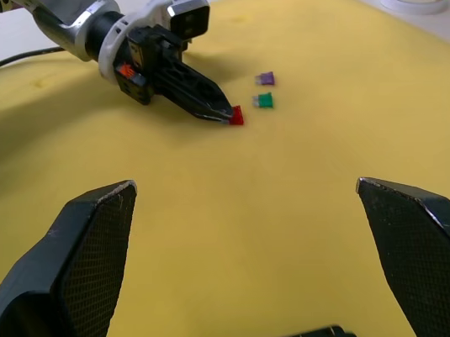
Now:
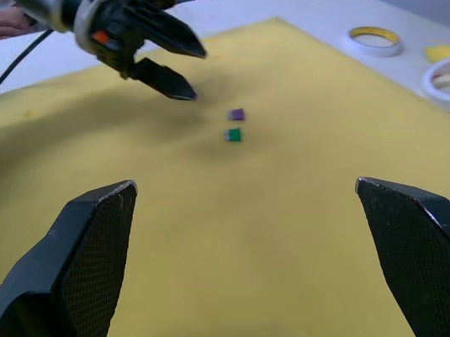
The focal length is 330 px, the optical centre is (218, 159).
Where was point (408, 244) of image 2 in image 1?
on the gripper
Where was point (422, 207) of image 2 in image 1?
on the gripper
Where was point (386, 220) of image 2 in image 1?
on the gripper
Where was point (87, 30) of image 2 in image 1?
moved
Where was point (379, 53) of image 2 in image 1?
[422, 10]
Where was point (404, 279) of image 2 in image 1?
on the gripper
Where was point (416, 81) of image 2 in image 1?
out of view
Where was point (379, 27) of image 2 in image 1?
out of view
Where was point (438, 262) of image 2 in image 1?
on the gripper
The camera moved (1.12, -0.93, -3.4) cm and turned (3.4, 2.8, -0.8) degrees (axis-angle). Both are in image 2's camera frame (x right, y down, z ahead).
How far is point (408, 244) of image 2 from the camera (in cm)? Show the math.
Match in image 1: it moves with the camera, so can't triangulate
Depth ≈ 7.7 cm
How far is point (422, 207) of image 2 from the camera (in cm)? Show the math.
Match in image 1: it moves with the camera, so can't triangulate
Depth ≈ 7.2 cm
